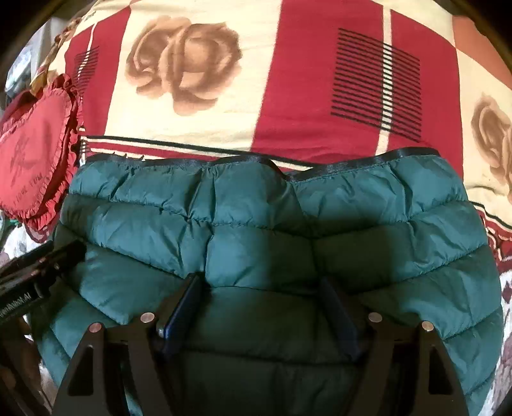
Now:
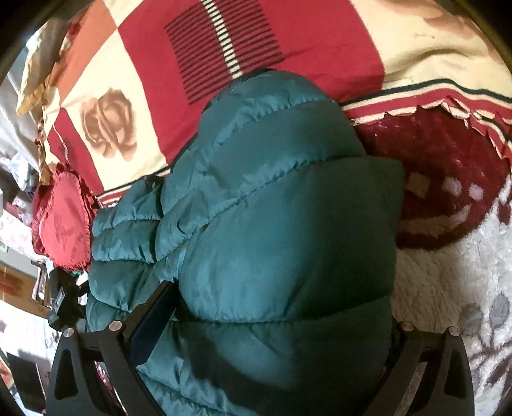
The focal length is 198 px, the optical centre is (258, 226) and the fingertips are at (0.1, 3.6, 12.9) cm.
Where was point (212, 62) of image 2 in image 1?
[369, 97]
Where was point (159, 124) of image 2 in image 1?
[273, 103]
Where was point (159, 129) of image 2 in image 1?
[269, 108]
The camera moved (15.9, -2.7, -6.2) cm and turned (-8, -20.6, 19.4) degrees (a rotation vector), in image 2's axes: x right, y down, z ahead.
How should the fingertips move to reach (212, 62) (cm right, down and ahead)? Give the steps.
In image 1: (369, 97)
Lens distortion: too large to triangulate
Depth by eye: about 15.1 cm
Right of the camera: about -4.8 cm
Down from the camera: about -17.3 cm
Offset = (right, down, depth) - fingertips = (-4.8, -17.3, 15.1) - (0.1, 3.6, 12.9) = (-4.9, -20.9, 2.2) cm
Would the fingertips close on that exact spot? no
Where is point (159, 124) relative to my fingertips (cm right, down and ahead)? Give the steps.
In image 1: (273, 103)
Lens distortion: too large to triangulate
Depth by eye: about 21.7 cm
Right of the camera: about -13.3 cm
Down from the camera: about -13.7 cm
Offset = (right, down, depth) - fingertips = (-13.3, -13.7, 21.7) - (0.1, 3.6, 12.9) = (-13.4, -17.3, 8.8) cm
Would the fingertips close on that exact spot? no
